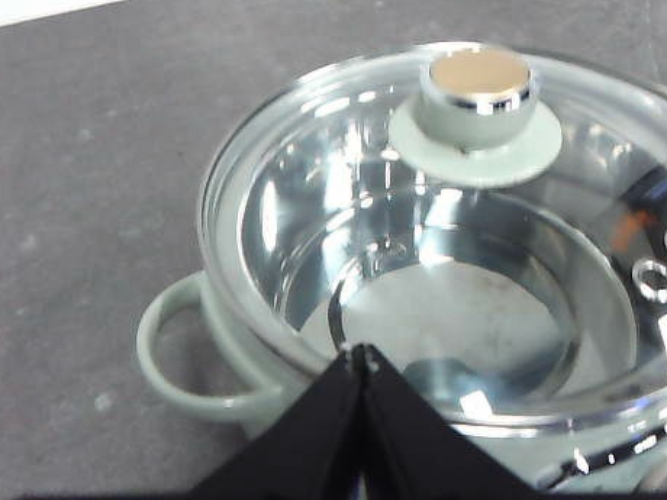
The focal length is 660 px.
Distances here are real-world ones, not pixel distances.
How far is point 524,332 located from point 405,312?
66mm

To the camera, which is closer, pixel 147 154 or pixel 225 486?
pixel 225 486

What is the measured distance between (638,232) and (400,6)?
1.512ft

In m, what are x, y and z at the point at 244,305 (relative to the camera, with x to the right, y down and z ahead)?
(-0.034, 0.021, 0.254)

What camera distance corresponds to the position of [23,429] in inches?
14.85

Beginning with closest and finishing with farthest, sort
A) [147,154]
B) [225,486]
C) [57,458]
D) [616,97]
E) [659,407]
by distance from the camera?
[225,486] → [659,407] → [616,97] → [57,458] → [147,154]

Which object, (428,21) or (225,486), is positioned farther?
(428,21)

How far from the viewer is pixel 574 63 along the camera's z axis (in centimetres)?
34.3

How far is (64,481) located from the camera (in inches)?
14.00

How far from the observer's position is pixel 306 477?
0.083 m

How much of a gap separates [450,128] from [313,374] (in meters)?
0.108

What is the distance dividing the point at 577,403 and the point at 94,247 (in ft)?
1.178

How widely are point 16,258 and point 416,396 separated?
0.430m

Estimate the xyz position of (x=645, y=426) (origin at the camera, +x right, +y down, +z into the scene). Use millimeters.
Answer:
(106, 60, 223)

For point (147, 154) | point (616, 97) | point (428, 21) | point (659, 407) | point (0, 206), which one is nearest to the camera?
point (659, 407)

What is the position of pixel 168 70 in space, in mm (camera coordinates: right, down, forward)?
(-155, -171, 628)

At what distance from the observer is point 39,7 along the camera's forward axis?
709 mm

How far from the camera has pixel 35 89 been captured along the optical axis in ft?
2.010

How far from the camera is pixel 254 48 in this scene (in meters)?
0.649

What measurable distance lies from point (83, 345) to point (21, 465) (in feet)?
0.255

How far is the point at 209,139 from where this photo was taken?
55.3 centimetres

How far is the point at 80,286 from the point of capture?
1.470 feet
